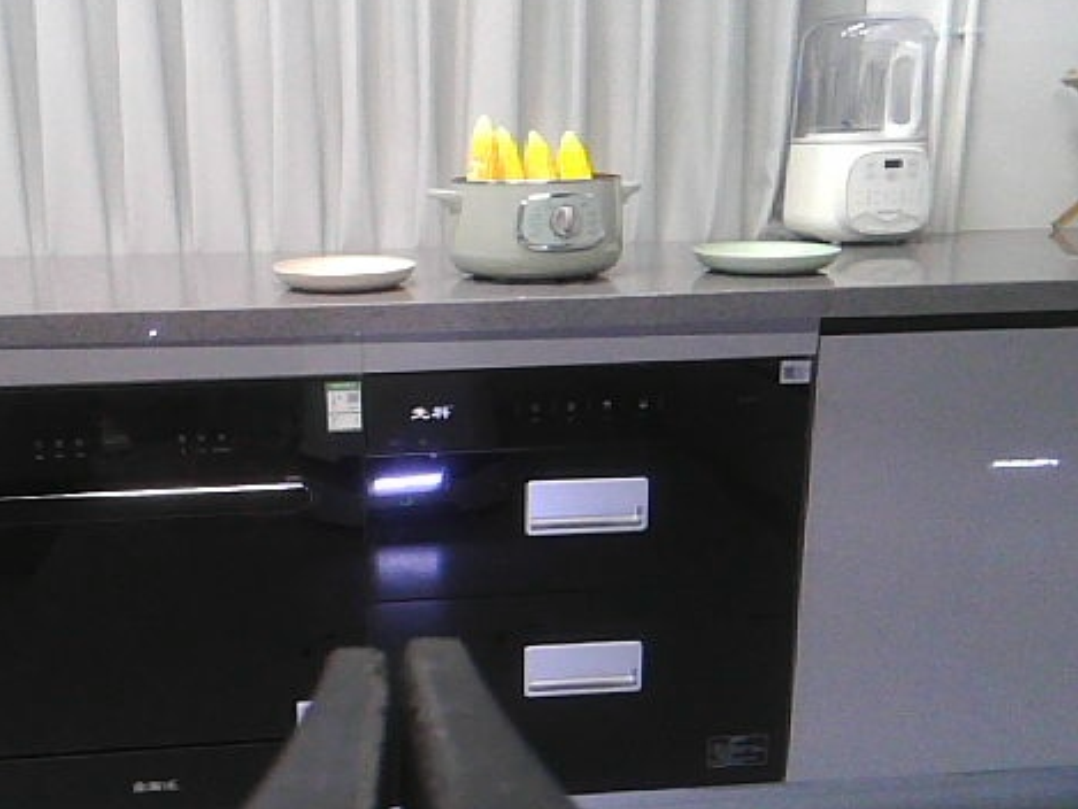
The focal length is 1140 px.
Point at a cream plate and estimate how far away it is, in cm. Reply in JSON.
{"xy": [343, 274], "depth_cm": 146.3}
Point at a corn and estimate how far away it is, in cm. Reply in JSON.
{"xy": [527, 155], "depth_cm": 167.0}
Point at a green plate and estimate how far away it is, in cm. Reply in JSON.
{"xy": [764, 260], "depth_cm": 154.3}
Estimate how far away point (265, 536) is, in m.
1.47
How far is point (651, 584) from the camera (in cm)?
154.5
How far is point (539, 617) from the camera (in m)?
1.54
